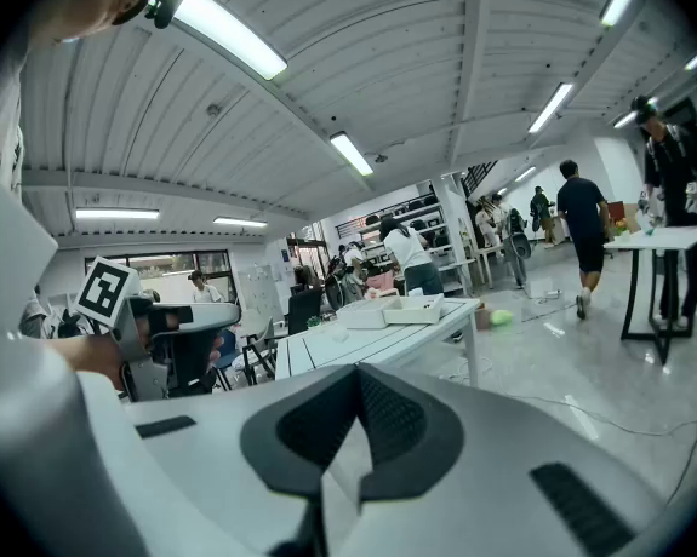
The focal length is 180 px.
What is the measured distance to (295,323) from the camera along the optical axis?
1.52m

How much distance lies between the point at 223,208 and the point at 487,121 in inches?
195.93

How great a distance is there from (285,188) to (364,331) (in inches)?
132.39

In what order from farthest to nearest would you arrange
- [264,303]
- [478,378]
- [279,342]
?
[264,303]
[279,342]
[478,378]

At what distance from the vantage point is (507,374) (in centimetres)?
99.5

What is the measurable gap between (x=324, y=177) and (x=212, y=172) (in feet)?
6.03

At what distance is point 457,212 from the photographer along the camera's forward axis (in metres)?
4.52

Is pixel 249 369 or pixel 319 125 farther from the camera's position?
pixel 319 125

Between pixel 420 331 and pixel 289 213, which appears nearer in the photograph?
pixel 420 331

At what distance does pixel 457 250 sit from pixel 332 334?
349.3 centimetres

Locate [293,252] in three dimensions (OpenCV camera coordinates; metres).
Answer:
(-1.550, -0.734, 5.046)

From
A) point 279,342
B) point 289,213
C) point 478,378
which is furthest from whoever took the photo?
point 289,213

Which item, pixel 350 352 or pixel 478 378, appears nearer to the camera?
pixel 350 352

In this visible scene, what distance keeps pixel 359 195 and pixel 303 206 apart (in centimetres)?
138.6

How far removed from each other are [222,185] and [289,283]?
3268 millimetres

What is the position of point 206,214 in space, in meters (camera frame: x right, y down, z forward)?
(-2.868, -1.254, 3.055)

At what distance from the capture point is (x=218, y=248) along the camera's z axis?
438.1 centimetres

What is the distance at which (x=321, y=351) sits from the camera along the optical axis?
64.3 centimetres

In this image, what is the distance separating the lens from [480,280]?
3.38 m

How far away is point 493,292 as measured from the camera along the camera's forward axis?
2593mm

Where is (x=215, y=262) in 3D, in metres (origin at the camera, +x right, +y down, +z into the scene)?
(-3.615, -0.419, 4.350)

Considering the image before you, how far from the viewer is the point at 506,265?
3.21m

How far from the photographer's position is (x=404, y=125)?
2102 millimetres
